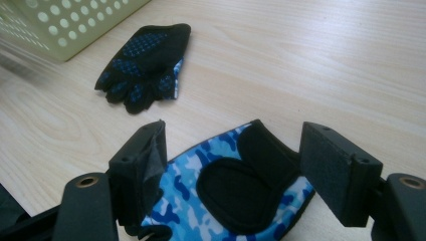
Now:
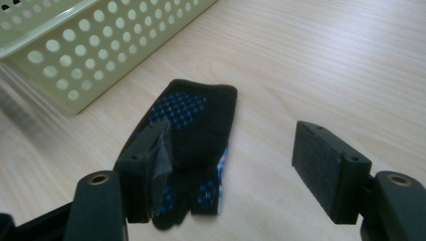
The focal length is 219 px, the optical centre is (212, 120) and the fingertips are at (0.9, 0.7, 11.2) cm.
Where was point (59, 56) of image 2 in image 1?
[50, 5]
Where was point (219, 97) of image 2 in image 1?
[176, 31]
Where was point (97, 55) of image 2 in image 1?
[81, 11]
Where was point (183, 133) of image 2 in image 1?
[148, 52]
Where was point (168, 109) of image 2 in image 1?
[138, 44]
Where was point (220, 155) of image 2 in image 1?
[176, 62]
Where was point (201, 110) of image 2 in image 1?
[162, 40]
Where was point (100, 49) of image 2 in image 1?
[83, 6]
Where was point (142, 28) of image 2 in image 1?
out of view
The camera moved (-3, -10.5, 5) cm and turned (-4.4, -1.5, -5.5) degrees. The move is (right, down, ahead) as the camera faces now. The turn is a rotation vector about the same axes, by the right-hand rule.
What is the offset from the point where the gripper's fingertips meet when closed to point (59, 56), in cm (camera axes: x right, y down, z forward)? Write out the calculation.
In image 1: (50, 5)
Lens distortion: small
With the camera's turn undone = (50, 5) rotated by (4.4, 1.5, 5.5) degrees = (64, -30)
Disparity in y = -30 - 56 = -86 px
Pixels from centre = -30 - 120 = -150 px
Depth = (focal length * move down - pixels from centre * move ahead) / disparity = (219 * (-10.5) - (-150) * 5) / (-86) = (-2299.5 - (-750)) / (-86) = -1549.5 / (-86) = 18.0 cm
Right of the camera = (x - centre x) * depth / focal length = (59 - 212) * 18.0 / 219 = -12.6 cm
Down from the camera = (y - centre y) * depth / focal length = (56 - 120) * 18.0 / 219 = -5.3 cm
From the fingertips = (right, down, depth) - fingertips = (-12.6, -5.3, 18.0) - (0.9, 0.7, 11.2) = (-13.5, -6.0, 6.8) cm
Is that point where the fingertips would close? no
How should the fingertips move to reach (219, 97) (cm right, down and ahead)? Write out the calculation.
In image 1: (176, 31)
Lens distortion: small
With the camera's turn undone = (176, 31) rotated by (4.4, 1.5, 5.5) degrees = (190, 8)
Disparity in y = 8 - 97 = -89 px
Pixels from centre = 8 - 120 = -112 px
Depth = (focal length * move down - pixels from centre * move ahead) / disparity = (219 * (-10.5) - (-112) * 5) / (-89) = (-2299.5 - (-560)) / (-89) = -1739.5 / (-89) = 19.5 cm
Right of the camera = (x - centre x) * depth / focal length = (219 - 212) * 19.5 / 219 = 0.6 cm
Down from the camera = (y - centre y) * depth / focal length = (97 - 120) * 19.5 / 219 = -2.0 cm
From the fingertips = (right, down, depth) - fingertips = (0.6, -2.0, 19.5) - (0.9, 0.7, 11.2) = (-0.3, -2.7, 8.3) cm
Is that point where the fingertips would close? no
